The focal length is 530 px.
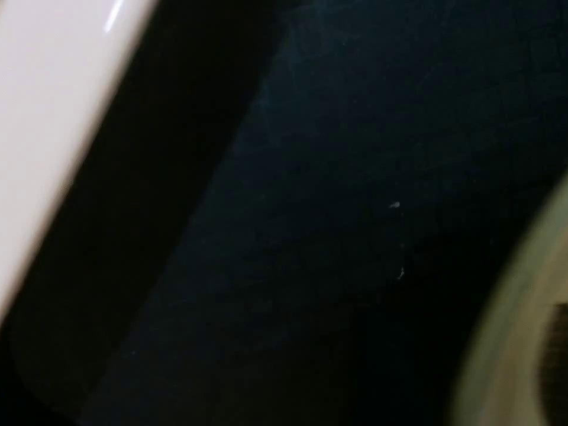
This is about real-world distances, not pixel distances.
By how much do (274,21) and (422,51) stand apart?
0.136ft

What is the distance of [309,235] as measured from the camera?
154mm

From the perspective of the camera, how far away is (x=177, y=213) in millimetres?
148

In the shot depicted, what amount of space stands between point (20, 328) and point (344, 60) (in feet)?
0.380

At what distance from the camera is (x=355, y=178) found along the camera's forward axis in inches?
5.98

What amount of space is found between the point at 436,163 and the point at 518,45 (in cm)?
3.9

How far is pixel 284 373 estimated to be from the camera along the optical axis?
0.524 ft

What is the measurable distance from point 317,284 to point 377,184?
34 millimetres

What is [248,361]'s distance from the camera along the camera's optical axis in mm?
158

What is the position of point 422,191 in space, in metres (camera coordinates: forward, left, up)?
(0.154, -0.040, 0.006)

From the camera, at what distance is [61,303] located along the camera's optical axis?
14.7 centimetres

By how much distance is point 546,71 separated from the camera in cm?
15.2

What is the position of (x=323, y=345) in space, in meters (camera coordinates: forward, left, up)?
(0.159, -0.012, -0.039)

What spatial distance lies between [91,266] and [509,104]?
0.125m

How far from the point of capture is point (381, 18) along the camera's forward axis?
146mm

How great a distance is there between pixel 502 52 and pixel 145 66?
3.84 inches

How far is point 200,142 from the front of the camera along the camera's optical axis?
0.478 ft

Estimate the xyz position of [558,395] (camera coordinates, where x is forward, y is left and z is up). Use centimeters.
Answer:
(9.4, -4.8, -3.2)
